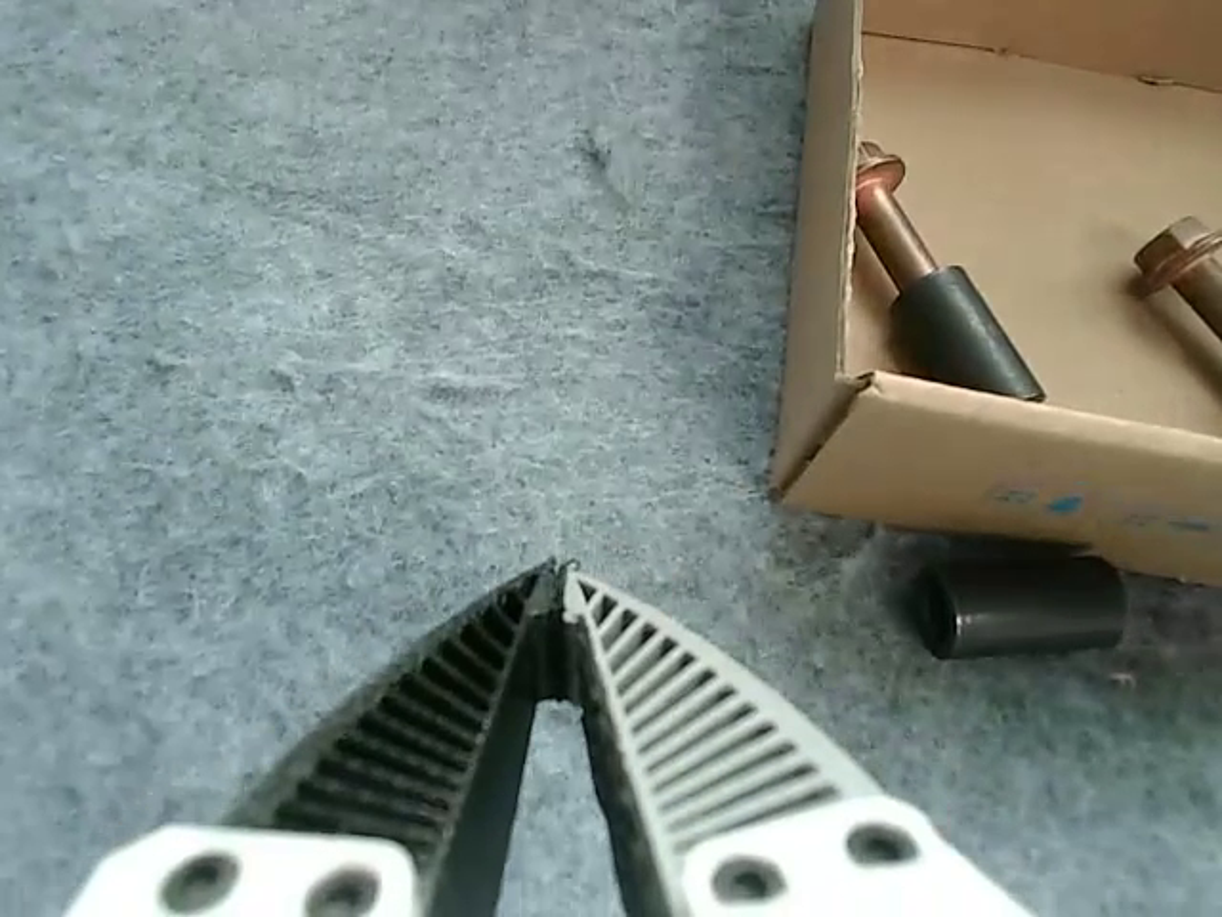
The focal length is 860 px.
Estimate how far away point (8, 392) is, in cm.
18.5
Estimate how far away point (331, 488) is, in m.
0.179
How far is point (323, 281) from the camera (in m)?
0.198
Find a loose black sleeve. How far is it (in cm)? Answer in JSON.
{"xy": [1022, 602], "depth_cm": 16.1}
